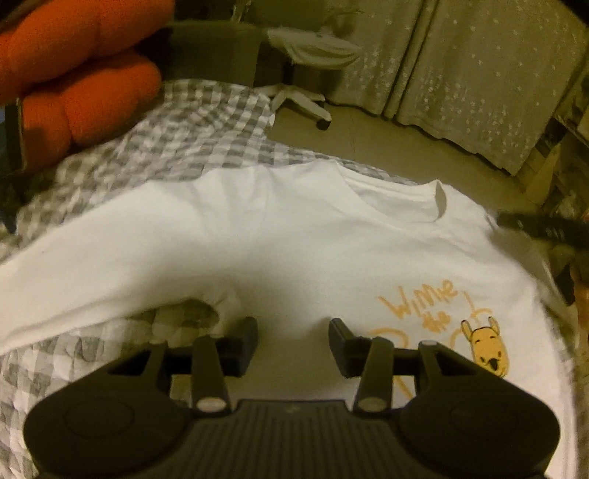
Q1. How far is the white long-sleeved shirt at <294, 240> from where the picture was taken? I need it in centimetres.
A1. ~21.0 centimetres

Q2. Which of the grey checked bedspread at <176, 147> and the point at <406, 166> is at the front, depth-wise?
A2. The grey checked bedspread at <176, 147>

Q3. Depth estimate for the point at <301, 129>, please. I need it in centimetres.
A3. ~122.9 centimetres

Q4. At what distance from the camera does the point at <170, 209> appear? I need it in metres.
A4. ~0.195 metres

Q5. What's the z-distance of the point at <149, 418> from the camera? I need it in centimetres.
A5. ~5.2 centimetres

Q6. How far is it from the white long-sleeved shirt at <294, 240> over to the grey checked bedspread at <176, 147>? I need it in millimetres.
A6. ~200 millimetres

